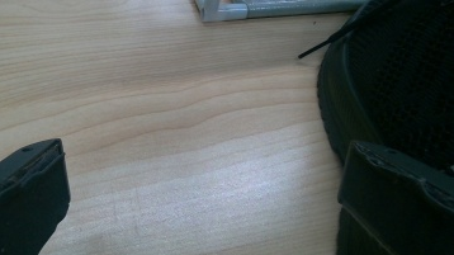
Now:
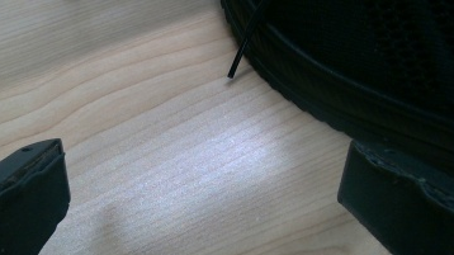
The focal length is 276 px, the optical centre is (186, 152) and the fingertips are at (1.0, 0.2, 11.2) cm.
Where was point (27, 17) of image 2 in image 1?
[171, 32]
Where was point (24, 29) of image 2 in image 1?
[169, 42]
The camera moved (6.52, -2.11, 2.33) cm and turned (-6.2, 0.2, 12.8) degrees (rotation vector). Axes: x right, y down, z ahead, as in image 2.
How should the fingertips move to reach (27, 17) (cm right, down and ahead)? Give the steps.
In image 1: (171, 32)
Lens distortion: small
With the camera's turn undone = (171, 32) rotated by (6.2, -0.2, -12.8) degrees = (138, 2)
Parallax in x = 138 − 27 = 111 px
Pixels from centre = 138 − 186 = -48 px
Depth = (focal length × move right − pixels from centre × move ahead) ÷ parallax = (276 × 6.52 − (-48) × 2.33) ÷ 111 = (1799.52 − (-111.84)) ÷ 111 = 1911.36 ÷ 111 = 17.2 cm
Right of the camera = (x − centre x) × depth ÷ focal length = (27 − 186) × 17.2 ÷ 276 = -9.9 cm
Down from the camera = (y − centre y) × depth ÷ focal length = (17 − 152) × 17.2 ÷ 276 = -8.4 cm
From the fingertips = (right, down, depth) − fingertips = (-9.9, -8.4, 17.2) − (1.0, 0.2, 11.2) = (-10.9, -8.6, 6.0) cm
If I closed now, would that point be between the fingertips? no
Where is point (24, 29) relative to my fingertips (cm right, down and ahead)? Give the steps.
In image 1: (169, 42)
Lens distortion: small
With the camera's turn undone = (169, 42) rotated by (6.2, -0.2, -12.8) degrees = (139, 13)
Parallax in x = 139 − 24 = 115 px
Pixels from centre = 139 − 186 = -47 px
Depth = (focal length × move right − pixels from centre × move ahead) ÷ parallax = (276 × 6.52 − (-47) × 2.33) ÷ 115 = (1799.52 − (-109.51)) ÷ 115 = 1909.03 ÷ 115 = 16.6 cm
Right of the camera = (x − centre x) × depth ÷ focal length = (24 − 186) × 16.6 ÷ 276 = -9.7 cm
Down from the camera = (y − centre y) × depth ÷ focal length = (29 − 152) × 16.6 ÷ 276 = -7.4 cm
From the fingertips = (right, down, depth) − fingertips = (-9.7, -7.4, 16.6) − (1.0, 0.2, 11.2) = (-10.7, -7.6, 5.4) cm
If I closed now, would that point be between the fingertips? no
